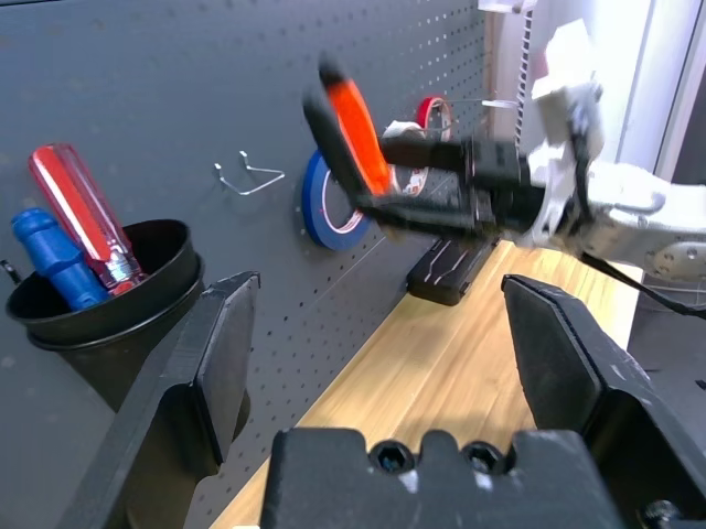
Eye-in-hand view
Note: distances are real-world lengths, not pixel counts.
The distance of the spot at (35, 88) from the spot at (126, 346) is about 5.7 inches.
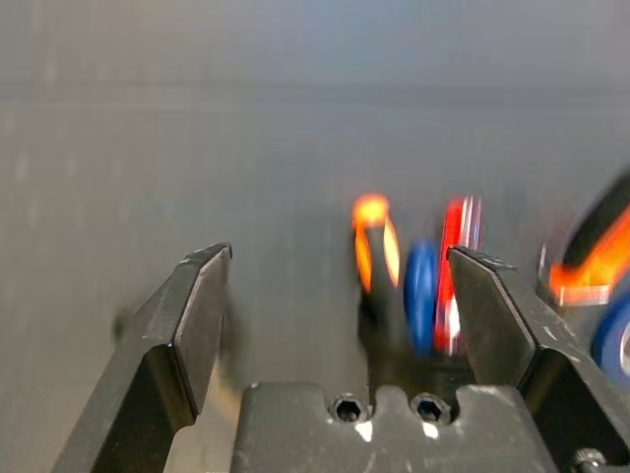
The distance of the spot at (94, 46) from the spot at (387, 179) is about 7.0 inches.
